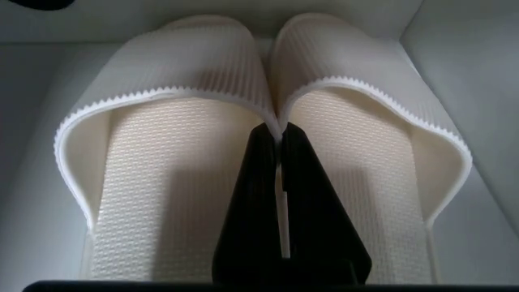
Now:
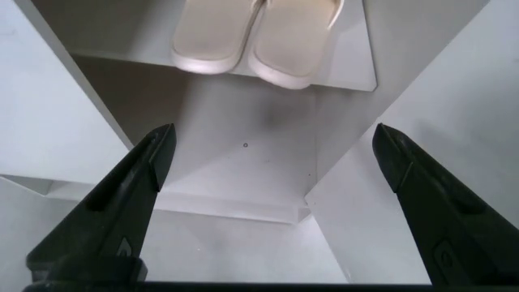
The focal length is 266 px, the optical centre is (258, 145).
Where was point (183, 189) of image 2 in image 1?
out of view
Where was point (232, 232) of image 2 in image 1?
out of view
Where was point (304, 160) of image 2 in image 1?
out of view
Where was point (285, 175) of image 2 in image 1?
out of view
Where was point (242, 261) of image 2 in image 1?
out of view
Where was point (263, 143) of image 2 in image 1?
out of view
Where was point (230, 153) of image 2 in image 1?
out of view
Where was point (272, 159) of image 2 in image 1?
out of view
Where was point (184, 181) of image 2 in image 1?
out of view
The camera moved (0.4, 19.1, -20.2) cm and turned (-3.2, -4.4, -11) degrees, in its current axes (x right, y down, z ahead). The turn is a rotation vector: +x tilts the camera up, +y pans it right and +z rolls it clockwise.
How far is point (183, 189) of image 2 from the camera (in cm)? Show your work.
In image 1: out of view, so can't triangulate
Estimated depth ~ 49.2 cm
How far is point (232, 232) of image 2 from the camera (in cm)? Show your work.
In image 1: out of view, so can't triangulate
Estimated depth ~ 60.8 cm
